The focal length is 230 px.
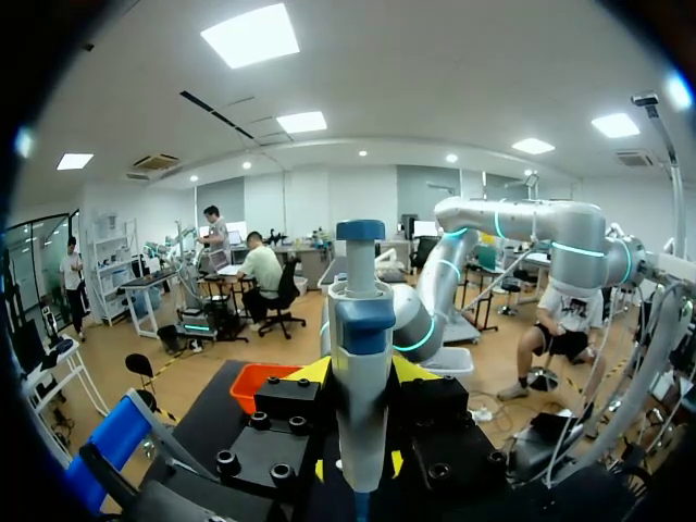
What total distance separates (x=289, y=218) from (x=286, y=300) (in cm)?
332.2

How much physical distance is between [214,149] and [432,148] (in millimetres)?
3812

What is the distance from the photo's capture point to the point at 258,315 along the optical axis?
258.7cm

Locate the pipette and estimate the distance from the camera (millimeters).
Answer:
(360, 358), 77 millimeters

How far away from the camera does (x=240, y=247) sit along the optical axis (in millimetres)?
4751

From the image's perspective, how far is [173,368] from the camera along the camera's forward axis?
1631 millimetres

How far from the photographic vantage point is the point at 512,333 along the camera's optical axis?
89.07 inches

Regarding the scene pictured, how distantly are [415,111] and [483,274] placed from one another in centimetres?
216.9

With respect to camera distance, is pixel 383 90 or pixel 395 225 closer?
pixel 383 90

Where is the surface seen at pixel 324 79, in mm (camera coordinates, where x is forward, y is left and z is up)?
(1605, 327, 1820)

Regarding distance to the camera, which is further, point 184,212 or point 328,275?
point 184,212

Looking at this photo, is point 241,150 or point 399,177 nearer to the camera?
point 241,150

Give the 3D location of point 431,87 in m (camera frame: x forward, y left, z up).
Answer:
(1.715, -0.736, 1.889)

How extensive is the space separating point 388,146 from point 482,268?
2667mm

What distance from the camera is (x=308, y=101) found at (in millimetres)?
2031

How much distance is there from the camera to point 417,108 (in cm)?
225.4

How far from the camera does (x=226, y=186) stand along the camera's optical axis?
5.00 meters

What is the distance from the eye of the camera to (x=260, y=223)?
5214mm
